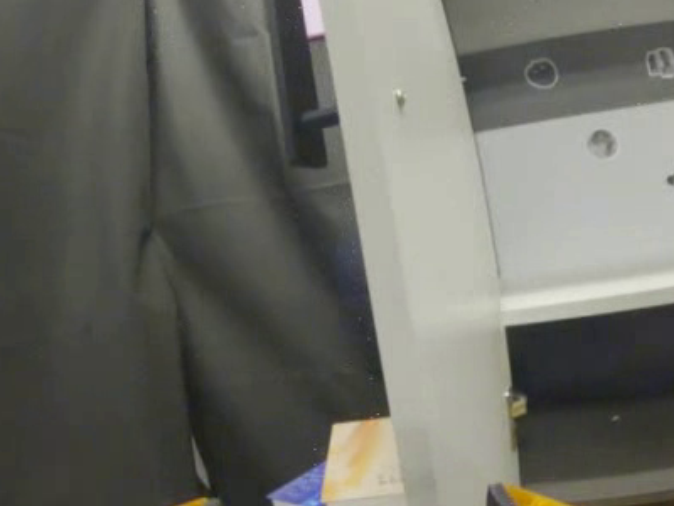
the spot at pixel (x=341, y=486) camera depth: 27.0 inches
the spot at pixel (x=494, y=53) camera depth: 26.4 inches
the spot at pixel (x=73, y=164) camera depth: 38.4 inches
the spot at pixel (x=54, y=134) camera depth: 37.2 inches
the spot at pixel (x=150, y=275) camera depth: 43.2 inches
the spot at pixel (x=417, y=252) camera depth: 8.4 inches
